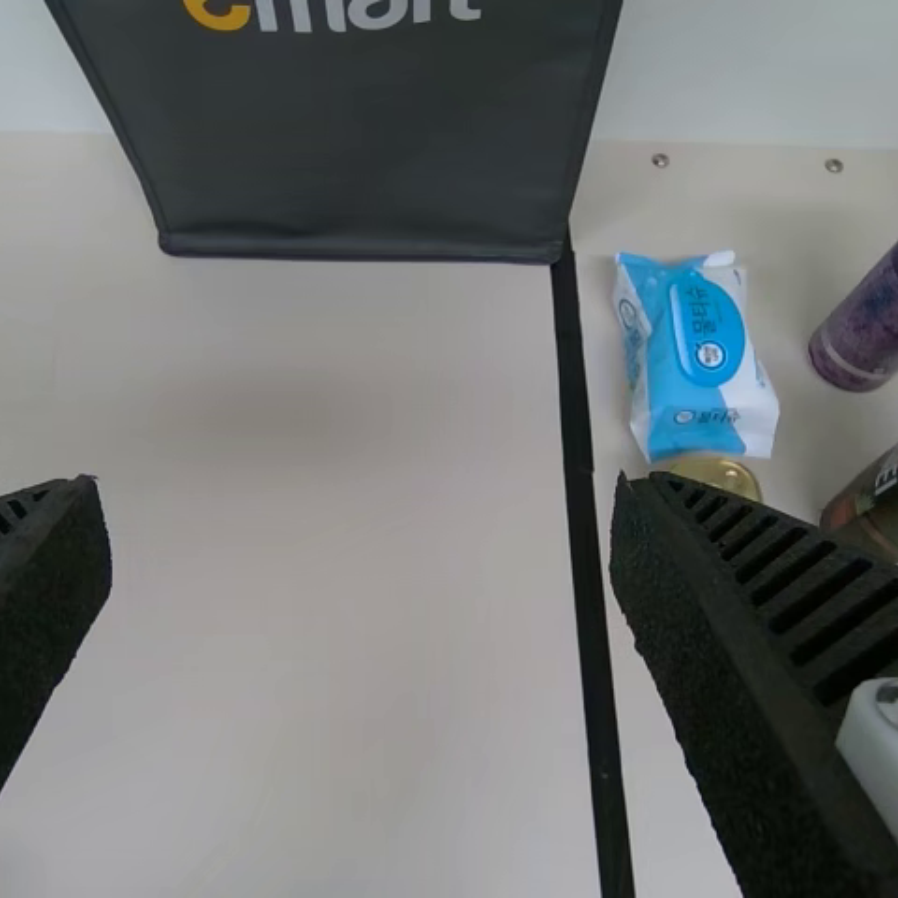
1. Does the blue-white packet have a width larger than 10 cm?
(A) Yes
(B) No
(B) No
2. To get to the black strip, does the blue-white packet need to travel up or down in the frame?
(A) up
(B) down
(B) down
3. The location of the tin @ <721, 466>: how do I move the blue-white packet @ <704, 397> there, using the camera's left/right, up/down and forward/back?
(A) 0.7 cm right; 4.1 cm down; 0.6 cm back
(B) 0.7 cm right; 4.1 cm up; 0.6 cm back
(A) 0.7 cm right; 4.1 cm down; 0.6 cm back
